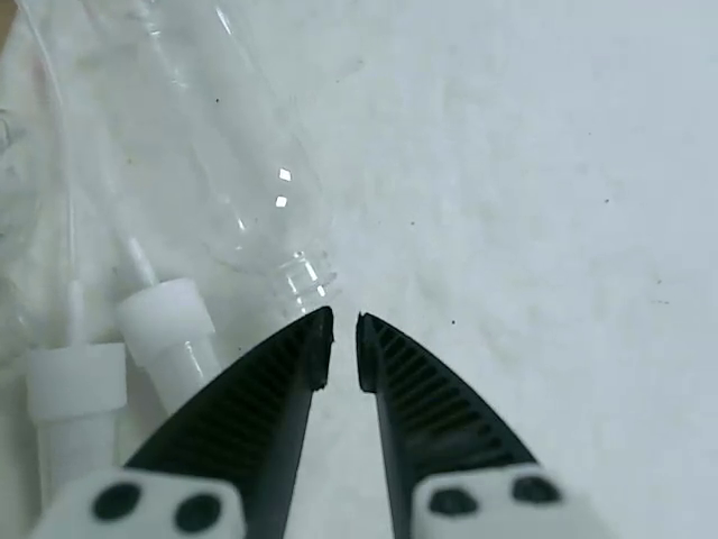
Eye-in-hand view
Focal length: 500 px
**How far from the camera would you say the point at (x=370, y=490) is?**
roughly 0.155 m

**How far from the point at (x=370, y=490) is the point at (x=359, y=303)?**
roughly 0.058 m

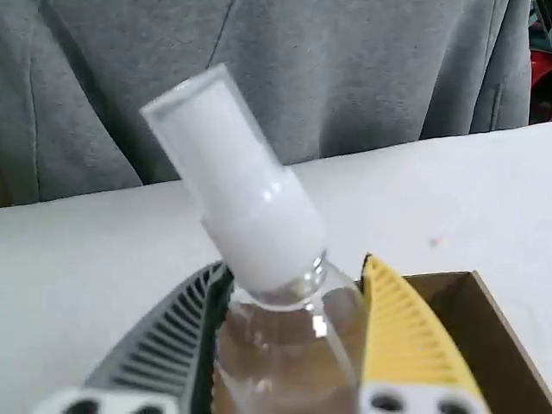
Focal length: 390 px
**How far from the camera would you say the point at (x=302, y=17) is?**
roughly 0.346 m

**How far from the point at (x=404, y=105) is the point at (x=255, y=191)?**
roughly 0.385 m

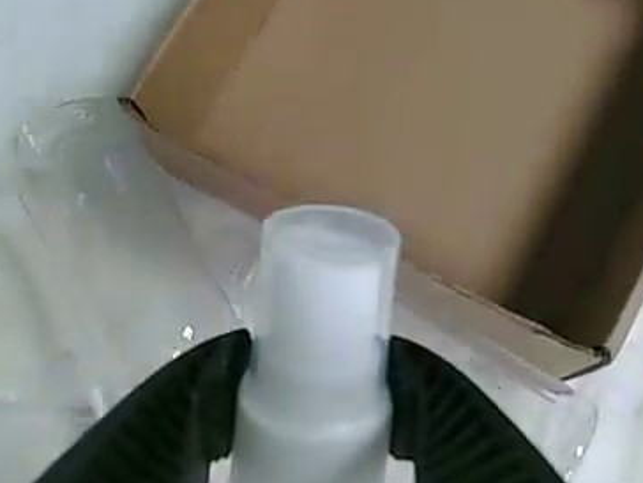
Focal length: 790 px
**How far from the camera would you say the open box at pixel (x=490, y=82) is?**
roughly 0.302 m

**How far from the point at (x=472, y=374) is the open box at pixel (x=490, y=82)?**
roughly 0.113 m

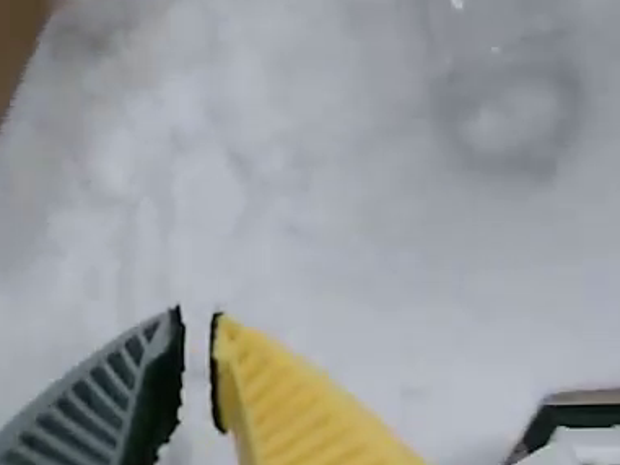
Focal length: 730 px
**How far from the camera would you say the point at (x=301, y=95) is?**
roughly 0.241 m

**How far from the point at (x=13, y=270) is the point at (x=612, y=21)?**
roughly 0.222 m

